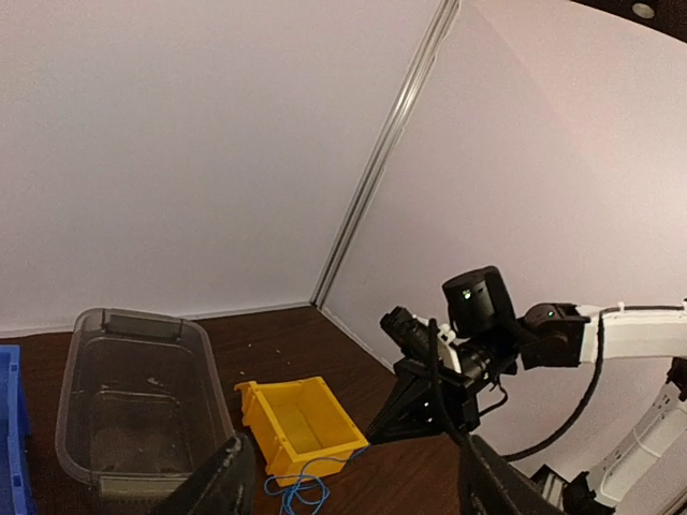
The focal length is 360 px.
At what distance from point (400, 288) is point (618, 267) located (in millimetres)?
487

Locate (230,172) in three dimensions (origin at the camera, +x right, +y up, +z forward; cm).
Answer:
(-21.8, 17.2, 60.6)

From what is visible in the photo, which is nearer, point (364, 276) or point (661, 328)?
point (661, 328)

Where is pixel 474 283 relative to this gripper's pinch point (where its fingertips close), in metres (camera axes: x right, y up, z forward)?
(0.131, 0.037, 0.281)

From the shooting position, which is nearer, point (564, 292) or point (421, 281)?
point (564, 292)

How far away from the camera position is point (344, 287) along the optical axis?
0.95 m

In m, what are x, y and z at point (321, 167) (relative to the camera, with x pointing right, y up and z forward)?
(-0.067, 0.219, 0.763)

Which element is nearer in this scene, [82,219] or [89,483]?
[89,483]

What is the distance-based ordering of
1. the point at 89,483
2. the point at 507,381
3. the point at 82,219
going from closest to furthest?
1. the point at 89,483
2. the point at 82,219
3. the point at 507,381

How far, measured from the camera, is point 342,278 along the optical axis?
3.112 feet

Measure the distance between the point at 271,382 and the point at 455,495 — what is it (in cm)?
37.1

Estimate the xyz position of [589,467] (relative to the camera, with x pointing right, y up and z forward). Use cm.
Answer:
(49.9, -41.8, 56.8)

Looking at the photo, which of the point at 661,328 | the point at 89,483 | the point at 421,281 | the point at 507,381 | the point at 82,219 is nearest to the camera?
the point at 89,483

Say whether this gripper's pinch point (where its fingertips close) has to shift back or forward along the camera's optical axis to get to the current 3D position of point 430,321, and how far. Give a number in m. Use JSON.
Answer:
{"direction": "forward", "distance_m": 0.229}

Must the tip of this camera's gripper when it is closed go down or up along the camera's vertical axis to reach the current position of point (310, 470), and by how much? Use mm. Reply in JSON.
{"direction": "down", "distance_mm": 211}

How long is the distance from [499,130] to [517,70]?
150 millimetres

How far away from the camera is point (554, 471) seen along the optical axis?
2.012 ft

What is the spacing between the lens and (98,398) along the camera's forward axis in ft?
1.28

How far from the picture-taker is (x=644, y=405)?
20.16 inches

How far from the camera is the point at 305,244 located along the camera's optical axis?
85.3 cm

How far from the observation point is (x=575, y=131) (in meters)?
0.59

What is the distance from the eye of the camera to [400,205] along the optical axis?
0.84m

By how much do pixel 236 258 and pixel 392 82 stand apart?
0.54m

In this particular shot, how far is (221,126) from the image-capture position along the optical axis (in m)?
0.54

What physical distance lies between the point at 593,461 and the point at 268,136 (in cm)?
92.4

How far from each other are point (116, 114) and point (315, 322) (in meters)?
0.62

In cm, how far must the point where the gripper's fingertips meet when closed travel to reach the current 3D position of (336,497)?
42.3
